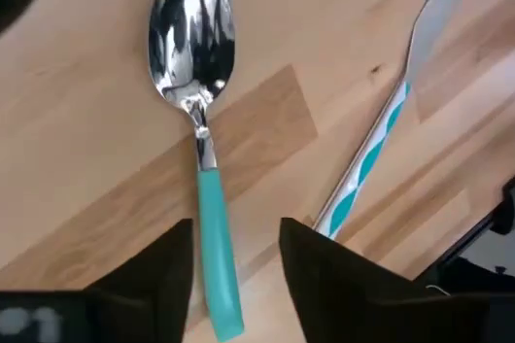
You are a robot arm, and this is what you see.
Compute the lateral displacement of the teal-handled spoon at pixel (209, 194) from the center of the fingertips. Give it in cm. Answer in a sentence.
I need to move sideways to line up with the teal-handled spoon at pixel (209, 194), and the move is 1.2cm to the left.
Would a move to the left bring the gripper in line with the knife at pixel (374, 154)? True or false?
False
How far is the teal-handled spoon at pixel (209, 194) beyond where the jaws currently end, along the gripper axis in cm? Answer in a sentence.
Depth-wise, along the approach, the teal-handled spoon at pixel (209, 194) lies in front of the fingers by 4.4cm.
Determine the axial distance between the fingertips and the knife at pixel (374, 154). Give it in cm. Answer in a sentence.
Looking down the gripper's axis, the fingertips are behind the knife at pixel (374, 154) by 8.9cm.
